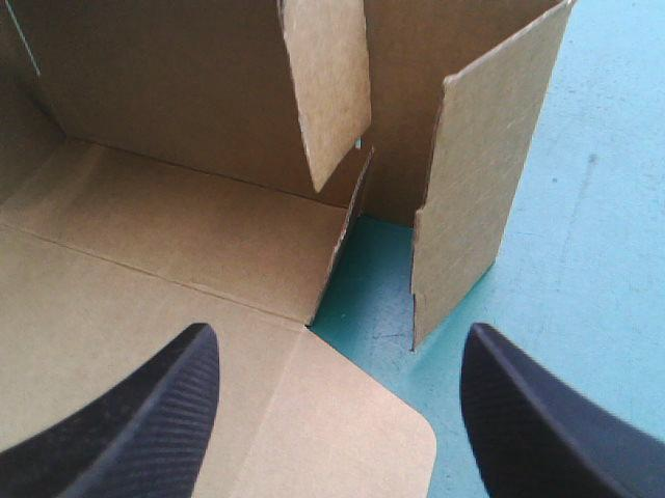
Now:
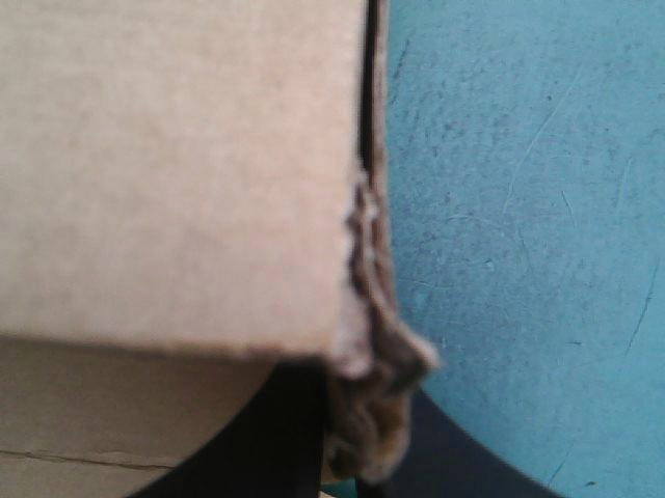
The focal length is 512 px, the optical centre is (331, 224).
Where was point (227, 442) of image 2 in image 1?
on the gripper
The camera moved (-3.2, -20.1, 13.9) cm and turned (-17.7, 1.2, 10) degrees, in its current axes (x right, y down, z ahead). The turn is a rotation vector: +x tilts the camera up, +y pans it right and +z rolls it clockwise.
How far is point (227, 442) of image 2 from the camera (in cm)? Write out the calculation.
Match in image 1: it moves with the camera, so can't triangulate
Depth by eye ≈ 7.2 cm
